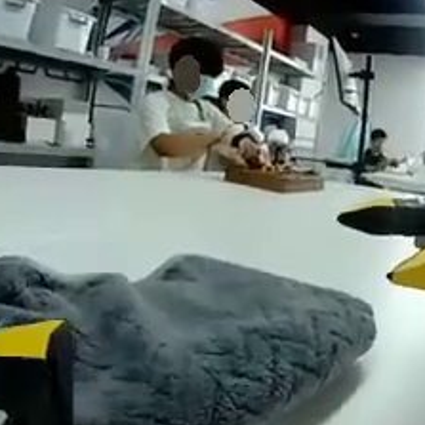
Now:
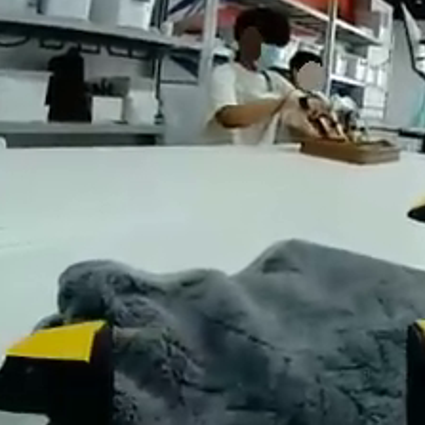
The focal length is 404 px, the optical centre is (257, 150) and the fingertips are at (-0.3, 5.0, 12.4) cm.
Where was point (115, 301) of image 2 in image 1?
[25, 290]
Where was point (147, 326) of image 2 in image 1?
[51, 313]
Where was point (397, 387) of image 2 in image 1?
[257, 373]
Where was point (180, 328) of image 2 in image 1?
[80, 317]
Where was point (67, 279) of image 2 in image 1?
out of view
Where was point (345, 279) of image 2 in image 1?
[233, 287]
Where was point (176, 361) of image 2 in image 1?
[72, 341]
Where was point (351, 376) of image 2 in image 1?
[215, 360]
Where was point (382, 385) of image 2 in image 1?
[241, 370]
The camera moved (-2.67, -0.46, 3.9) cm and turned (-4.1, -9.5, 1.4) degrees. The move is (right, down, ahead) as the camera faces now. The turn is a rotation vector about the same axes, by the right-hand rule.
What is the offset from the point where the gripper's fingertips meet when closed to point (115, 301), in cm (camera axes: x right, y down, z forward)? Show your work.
Match in image 1: (25, 290)
Lens distortion: too large to triangulate
Estimated depth ≈ 17.3 cm
Right of the camera ≈ -6.7 cm
Down from the camera ≈ 7.2 cm
From the fingertips = (right, down, depth) − fingertips = (-6.7, 7.2, 17.3) − (-0.3, 5.0, 12.4) = (-6.4, 2.2, 4.9) cm
Would the fingertips close on that exact spot? no
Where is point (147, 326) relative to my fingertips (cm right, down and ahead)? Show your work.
Match in image 1: (51, 313)
Lens distortion: too large to triangulate
Estimated depth ≈ 16.6 cm
Right of the camera ≈ -5.0 cm
Down from the camera ≈ 8.0 cm
From the fingertips = (right, down, depth) − fingertips = (-5.0, 8.0, 16.6) − (-0.3, 5.0, 12.4) = (-4.7, 3.0, 4.2) cm
Would the fingertips close on that exact spot? no
